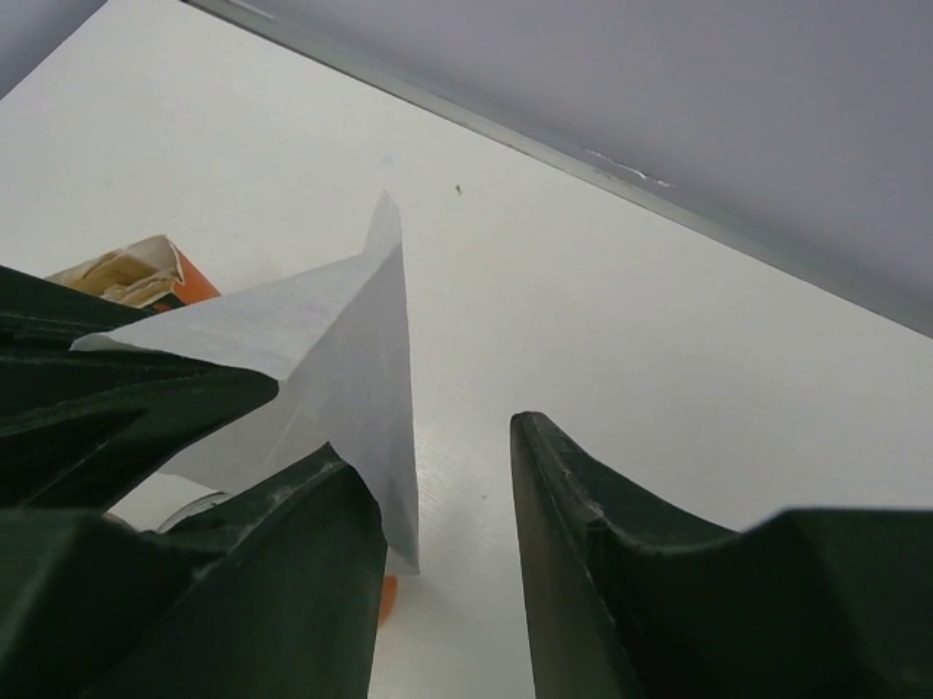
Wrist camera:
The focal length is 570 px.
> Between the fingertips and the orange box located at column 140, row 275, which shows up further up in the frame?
the orange box located at column 140, row 275
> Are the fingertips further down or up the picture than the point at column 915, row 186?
down
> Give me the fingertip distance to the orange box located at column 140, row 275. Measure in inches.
14.5
